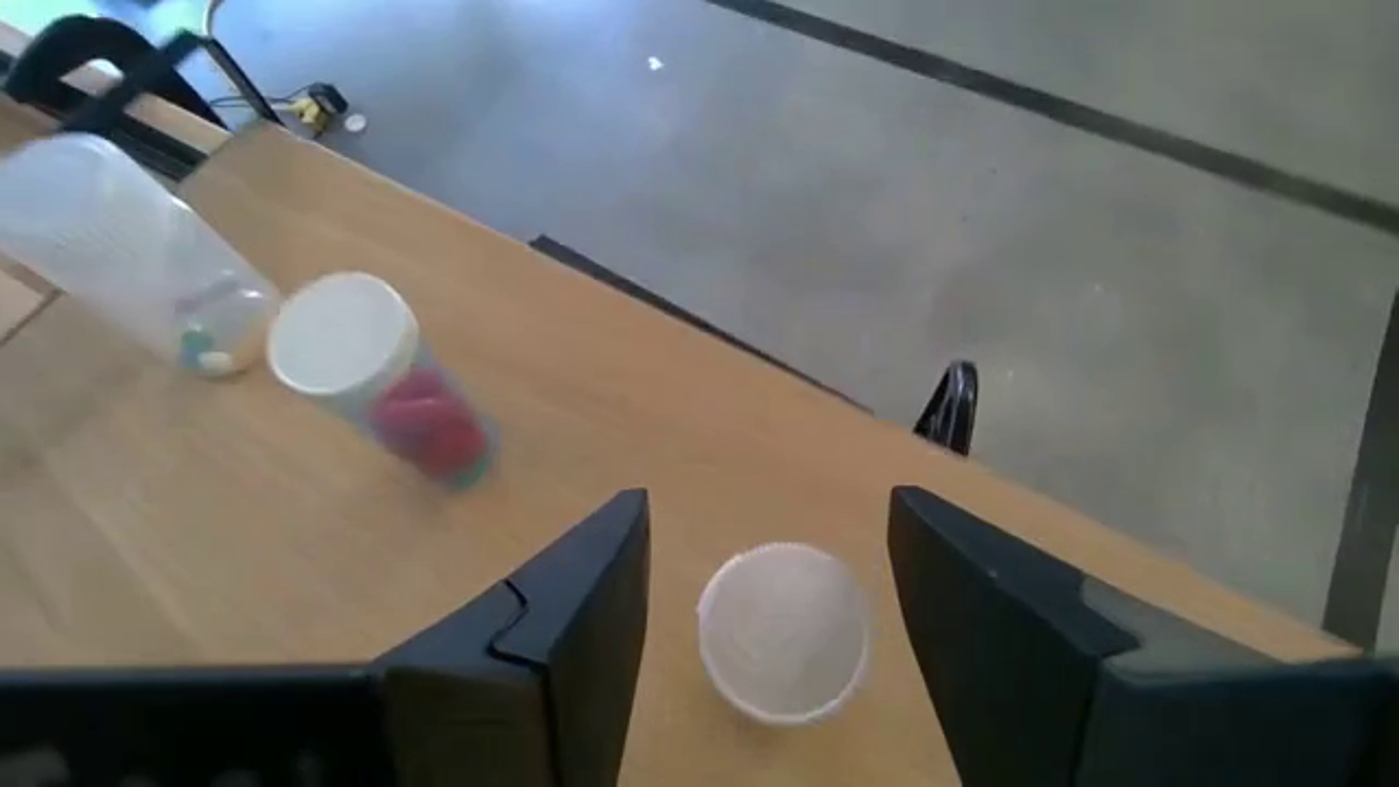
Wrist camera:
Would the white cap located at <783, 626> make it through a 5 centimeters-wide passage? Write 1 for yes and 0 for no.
1

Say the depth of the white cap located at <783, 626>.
10.7 centimeters.

